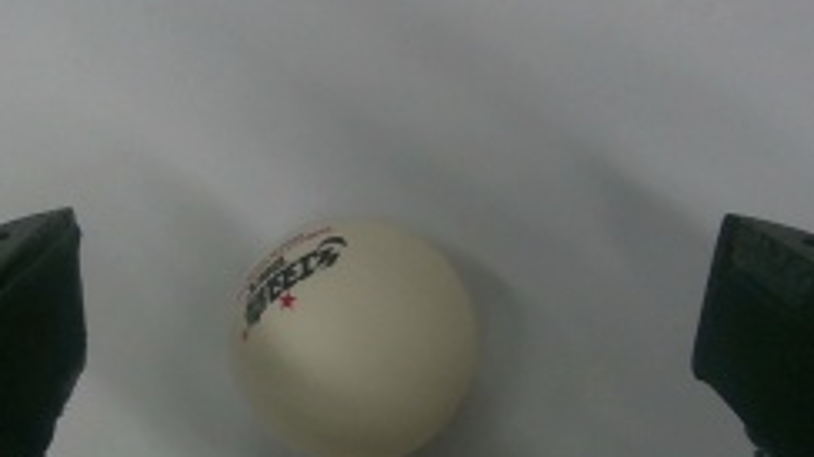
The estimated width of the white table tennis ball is 1.4 in.
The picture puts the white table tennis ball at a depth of 4.1 in.
